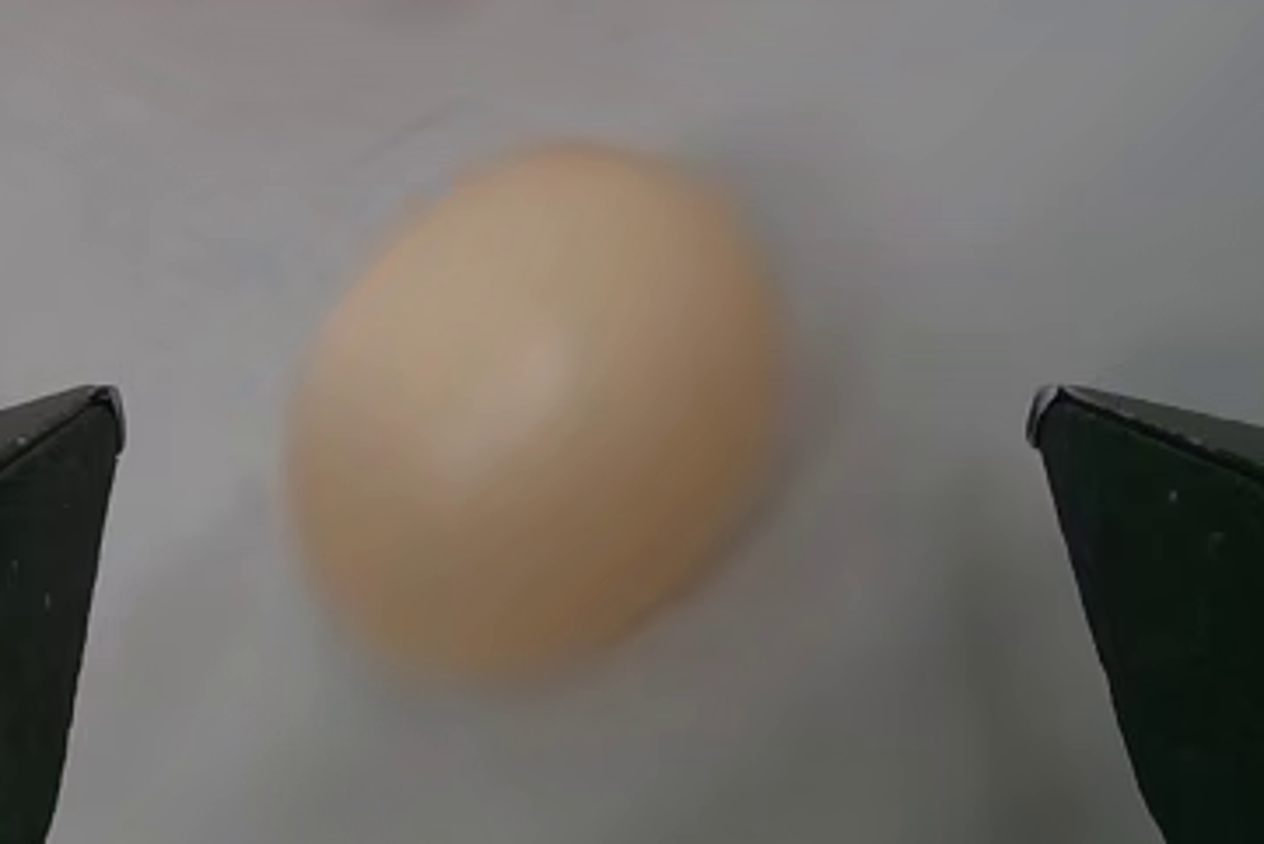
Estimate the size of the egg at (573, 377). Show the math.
True span ≈ 4.7 cm
Edge pixels: (337, 614), (736, 215)
Span in pixels = √((736 - 337)² + (614 - 215)²) = 564 px
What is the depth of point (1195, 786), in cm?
8.2
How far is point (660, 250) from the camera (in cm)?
11.0
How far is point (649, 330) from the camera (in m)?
0.107
